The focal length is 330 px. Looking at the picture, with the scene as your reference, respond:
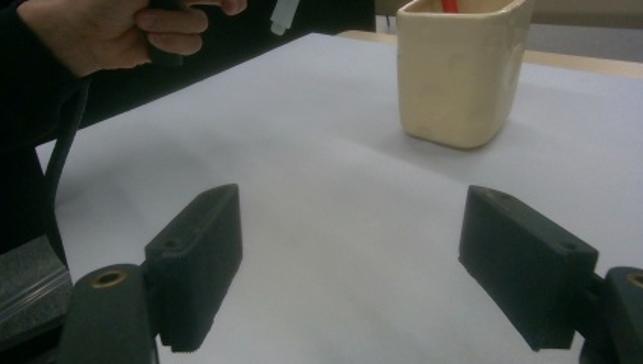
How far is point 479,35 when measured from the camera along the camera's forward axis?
0.726ft

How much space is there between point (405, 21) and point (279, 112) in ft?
0.638

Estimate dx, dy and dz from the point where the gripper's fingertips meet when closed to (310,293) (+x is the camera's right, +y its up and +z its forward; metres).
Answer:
(-0.016, -0.062, 0.091)

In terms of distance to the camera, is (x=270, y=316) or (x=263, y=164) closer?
(x=270, y=316)

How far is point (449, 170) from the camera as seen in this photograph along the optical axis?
27.0cm

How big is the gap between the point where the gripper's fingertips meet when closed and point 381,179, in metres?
0.168

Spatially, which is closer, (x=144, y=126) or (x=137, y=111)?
(x=144, y=126)

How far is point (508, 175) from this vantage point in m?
0.254

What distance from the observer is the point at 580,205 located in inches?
8.67

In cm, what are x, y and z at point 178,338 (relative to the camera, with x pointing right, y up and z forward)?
(-3.1, -3.4, 7.1)

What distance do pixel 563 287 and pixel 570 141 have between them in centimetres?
26.5

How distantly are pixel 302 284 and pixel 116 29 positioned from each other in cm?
22.7

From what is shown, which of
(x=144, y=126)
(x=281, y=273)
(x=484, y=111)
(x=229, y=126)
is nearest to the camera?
(x=281, y=273)

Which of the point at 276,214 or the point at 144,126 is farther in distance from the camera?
the point at 144,126

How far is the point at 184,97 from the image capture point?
1.622ft

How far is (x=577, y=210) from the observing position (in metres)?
0.218

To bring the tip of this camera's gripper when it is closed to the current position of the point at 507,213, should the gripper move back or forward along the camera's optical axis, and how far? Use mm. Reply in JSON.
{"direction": "back", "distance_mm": 29}

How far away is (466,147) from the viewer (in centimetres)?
28.6

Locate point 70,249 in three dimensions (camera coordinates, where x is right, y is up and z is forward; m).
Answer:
(-0.206, -0.056, 0.269)

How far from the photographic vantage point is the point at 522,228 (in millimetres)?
77

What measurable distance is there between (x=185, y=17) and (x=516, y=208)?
25.2cm

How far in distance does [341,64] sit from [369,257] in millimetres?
357

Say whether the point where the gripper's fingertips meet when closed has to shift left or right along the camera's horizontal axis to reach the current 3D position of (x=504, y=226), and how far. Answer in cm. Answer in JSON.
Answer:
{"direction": "right", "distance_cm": 3.8}

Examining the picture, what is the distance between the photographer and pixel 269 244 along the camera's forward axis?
0.786 feet

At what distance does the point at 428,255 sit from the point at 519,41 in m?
0.179

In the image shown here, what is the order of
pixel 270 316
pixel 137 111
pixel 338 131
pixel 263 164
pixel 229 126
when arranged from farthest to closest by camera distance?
pixel 137 111 → pixel 229 126 → pixel 338 131 → pixel 263 164 → pixel 270 316

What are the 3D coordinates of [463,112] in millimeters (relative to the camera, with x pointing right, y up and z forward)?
(113, 55, 261)
